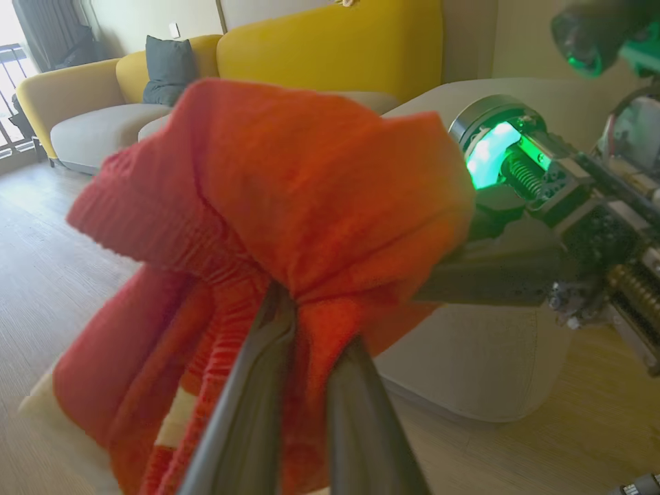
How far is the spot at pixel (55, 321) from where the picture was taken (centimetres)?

92.4 centimetres

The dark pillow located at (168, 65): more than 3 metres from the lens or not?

no

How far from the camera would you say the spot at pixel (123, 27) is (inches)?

93.2 inches

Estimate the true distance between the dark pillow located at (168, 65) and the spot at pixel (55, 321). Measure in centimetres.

137.8 centimetres

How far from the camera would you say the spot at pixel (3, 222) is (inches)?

62.9 inches

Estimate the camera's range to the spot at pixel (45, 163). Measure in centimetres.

249.9 centimetres

